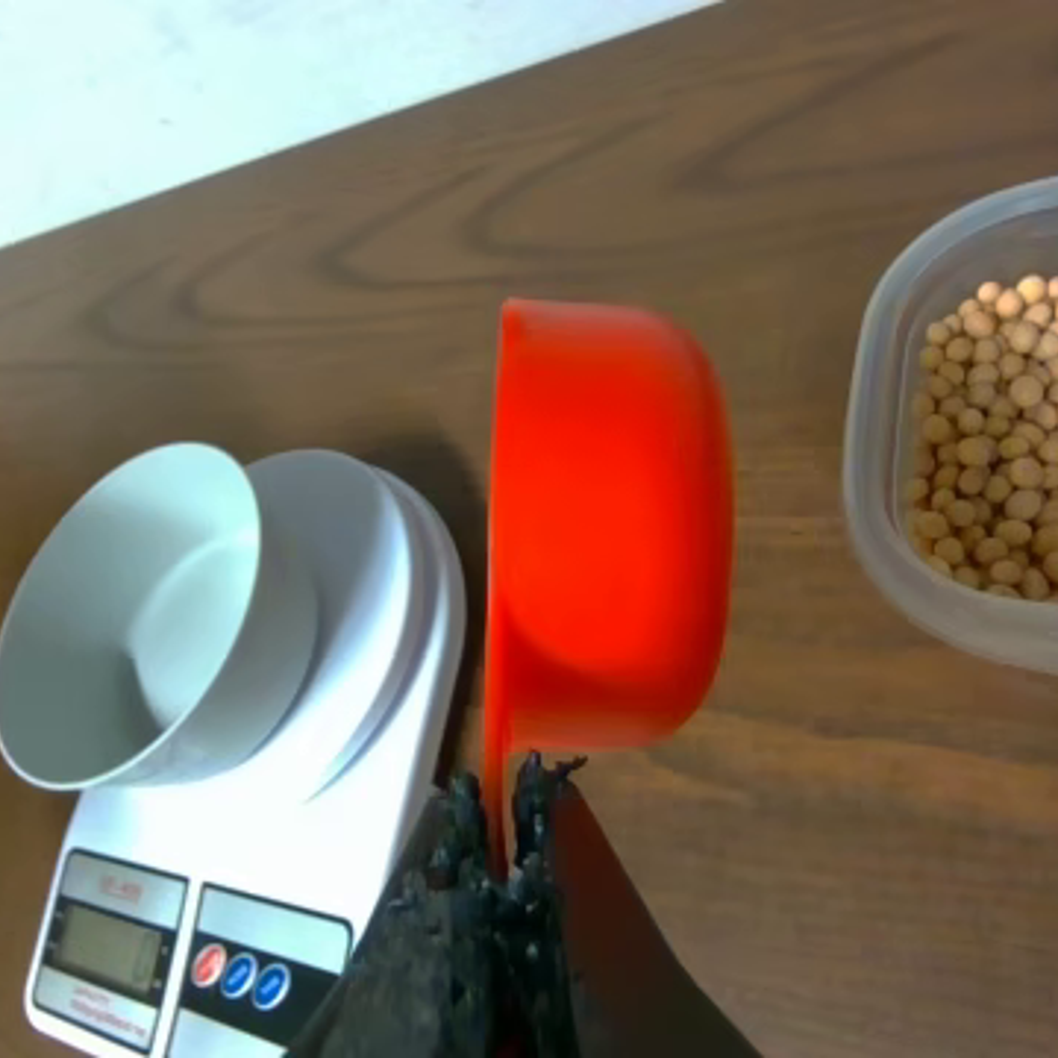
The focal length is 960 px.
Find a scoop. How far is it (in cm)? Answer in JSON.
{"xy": [612, 456], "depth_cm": 9.3}
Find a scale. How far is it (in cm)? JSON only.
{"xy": [221, 871], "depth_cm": 31.5}
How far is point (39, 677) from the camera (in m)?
0.329
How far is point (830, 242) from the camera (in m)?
0.334
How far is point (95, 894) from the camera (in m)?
0.343
